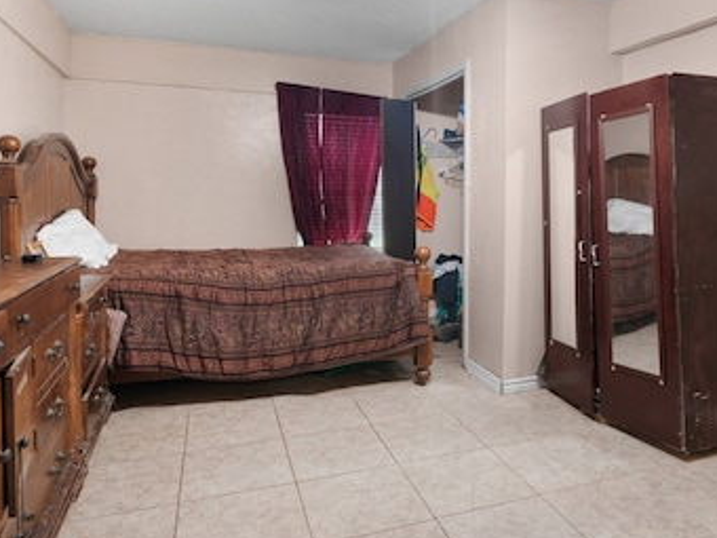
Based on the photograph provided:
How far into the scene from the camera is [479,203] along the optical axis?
348 centimetres

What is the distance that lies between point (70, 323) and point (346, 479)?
126 centimetres

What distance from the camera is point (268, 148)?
190 inches

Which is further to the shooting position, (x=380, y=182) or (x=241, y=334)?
(x=380, y=182)

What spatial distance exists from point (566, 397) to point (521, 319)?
1.67 ft

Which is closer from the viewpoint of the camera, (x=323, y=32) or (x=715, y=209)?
(x=715, y=209)

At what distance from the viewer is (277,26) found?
3.91m

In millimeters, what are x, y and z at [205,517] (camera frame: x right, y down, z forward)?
(-543, 908, 2222)

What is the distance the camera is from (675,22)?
106 inches

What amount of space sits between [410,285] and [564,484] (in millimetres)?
1540

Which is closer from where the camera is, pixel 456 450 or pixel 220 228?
pixel 456 450

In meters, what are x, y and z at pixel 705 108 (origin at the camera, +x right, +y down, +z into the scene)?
(1.64, -0.75, 2.26)

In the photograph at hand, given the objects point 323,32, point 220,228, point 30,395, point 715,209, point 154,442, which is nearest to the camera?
point 30,395

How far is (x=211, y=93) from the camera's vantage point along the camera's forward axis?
15.2 ft

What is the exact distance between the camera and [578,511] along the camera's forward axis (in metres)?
2.09

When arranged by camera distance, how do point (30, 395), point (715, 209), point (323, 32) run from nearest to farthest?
point (30, 395) < point (715, 209) < point (323, 32)

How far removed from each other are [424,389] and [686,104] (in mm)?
2206

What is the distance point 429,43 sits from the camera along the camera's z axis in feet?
13.4

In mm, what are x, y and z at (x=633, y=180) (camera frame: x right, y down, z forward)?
(1370, -440, 2464)

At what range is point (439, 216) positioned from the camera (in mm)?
5175

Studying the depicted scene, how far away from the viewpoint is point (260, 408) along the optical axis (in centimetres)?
326

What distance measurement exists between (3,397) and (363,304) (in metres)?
2.15

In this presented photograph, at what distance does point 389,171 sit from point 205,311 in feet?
6.56
